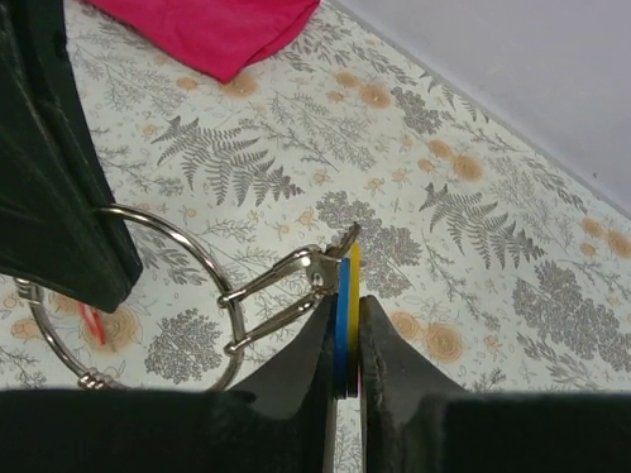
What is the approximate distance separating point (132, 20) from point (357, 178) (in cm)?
30.8

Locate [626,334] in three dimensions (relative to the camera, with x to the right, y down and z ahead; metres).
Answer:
(0.341, 0.108, 0.514)

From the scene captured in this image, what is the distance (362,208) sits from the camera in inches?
20.56

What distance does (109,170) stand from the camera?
47.7 centimetres

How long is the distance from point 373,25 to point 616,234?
438 millimetres

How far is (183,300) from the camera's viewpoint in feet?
1.396

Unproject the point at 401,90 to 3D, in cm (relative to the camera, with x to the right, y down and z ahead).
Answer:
(11.3, -19.1, 64.4)

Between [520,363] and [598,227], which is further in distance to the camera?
[598,227]

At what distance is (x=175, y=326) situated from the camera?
1.350 ft

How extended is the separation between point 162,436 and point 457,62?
28.63 inches

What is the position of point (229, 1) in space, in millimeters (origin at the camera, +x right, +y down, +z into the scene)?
(-108, -296, 635)

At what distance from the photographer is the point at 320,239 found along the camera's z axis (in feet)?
1.605

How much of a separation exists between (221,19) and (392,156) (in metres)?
0.266

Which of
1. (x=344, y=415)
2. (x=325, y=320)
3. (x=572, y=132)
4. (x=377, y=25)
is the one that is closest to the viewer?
(x=325, y=320)

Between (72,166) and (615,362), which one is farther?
(615,362)

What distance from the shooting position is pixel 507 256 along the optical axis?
0.534 metres

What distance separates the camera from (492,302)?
0.495m

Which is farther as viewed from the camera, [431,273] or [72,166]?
[431,273]

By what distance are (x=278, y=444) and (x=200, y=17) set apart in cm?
63.8

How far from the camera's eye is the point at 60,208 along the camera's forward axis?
0.151m

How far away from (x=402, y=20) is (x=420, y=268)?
392 mm

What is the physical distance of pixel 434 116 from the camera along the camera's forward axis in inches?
24.84

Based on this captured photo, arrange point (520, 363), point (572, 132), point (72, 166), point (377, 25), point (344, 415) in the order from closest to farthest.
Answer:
point (72, 166), point (344, 415), point (520, 363), point (572, 132), point (377, 25)
